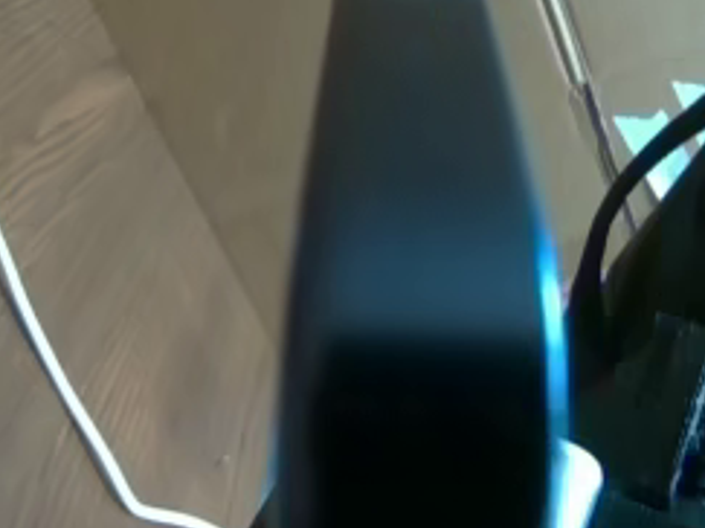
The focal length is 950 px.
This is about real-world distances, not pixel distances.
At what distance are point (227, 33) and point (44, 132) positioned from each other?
27.2cm

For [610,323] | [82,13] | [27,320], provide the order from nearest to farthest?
[610,323], [27,320], [82,13]

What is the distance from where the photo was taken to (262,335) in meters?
1.112

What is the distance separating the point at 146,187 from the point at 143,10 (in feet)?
0.627

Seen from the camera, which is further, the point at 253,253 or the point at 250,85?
the point at 253,253

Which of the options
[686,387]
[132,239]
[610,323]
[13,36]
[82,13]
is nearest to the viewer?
[686,387]

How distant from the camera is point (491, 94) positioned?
0.220ft

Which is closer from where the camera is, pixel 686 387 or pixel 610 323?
pixel 686 387

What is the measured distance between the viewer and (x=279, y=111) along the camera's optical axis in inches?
40.03

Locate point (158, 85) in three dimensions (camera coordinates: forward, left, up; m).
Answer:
(1.006, 0.211, 0.193)

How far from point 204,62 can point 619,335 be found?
0.826 meters

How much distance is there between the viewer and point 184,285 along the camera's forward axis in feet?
3.098

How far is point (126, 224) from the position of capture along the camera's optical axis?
2.840 ft

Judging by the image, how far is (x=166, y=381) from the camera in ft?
2.769

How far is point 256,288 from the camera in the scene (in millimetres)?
1127

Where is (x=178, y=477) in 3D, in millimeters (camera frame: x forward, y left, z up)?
(805, 147, -178)

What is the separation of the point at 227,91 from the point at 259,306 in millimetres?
265

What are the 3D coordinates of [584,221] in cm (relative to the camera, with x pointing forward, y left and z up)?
(106.7, -26.1, 4.8)

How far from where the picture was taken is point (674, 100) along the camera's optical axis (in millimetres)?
995

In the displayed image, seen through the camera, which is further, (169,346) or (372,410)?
(169,346)

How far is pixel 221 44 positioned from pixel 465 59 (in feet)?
3.110

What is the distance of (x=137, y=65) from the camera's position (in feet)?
3.265

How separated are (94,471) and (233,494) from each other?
0.230 m
